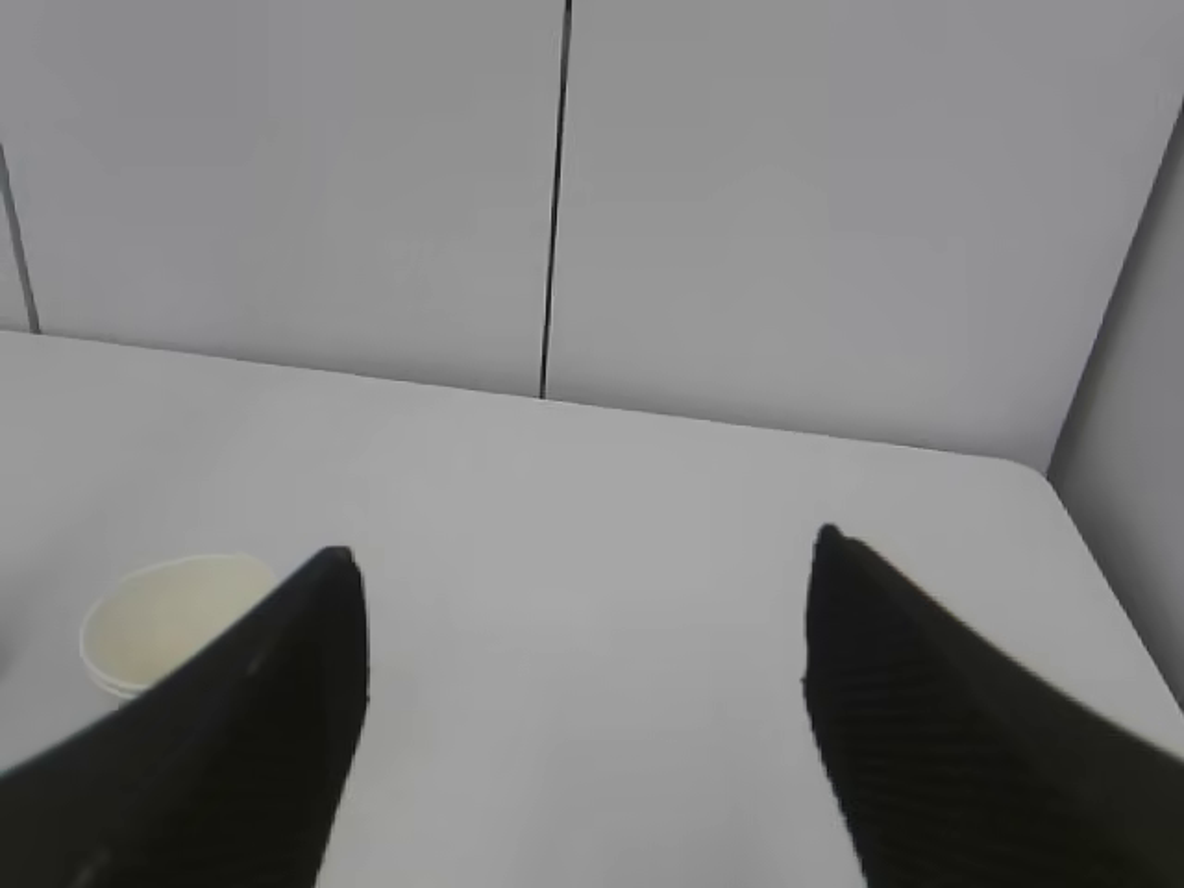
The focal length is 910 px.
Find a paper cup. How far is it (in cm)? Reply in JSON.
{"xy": [165, 620], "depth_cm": 36.9}
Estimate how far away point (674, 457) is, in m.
0.647
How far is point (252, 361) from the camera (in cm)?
73.2
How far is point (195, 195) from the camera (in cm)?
67.0
